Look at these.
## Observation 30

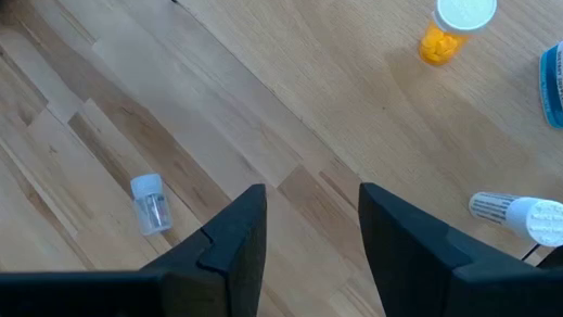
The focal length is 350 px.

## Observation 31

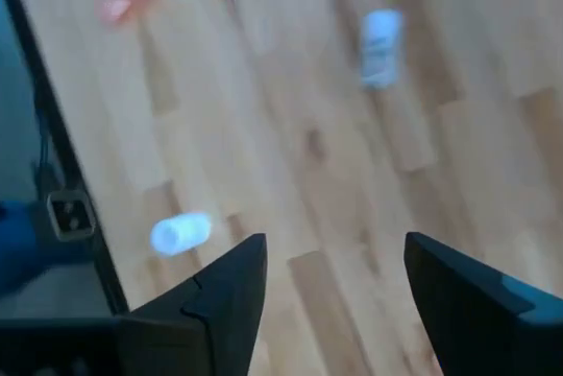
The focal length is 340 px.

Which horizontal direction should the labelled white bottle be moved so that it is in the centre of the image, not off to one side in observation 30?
left
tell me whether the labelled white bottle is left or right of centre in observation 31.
left
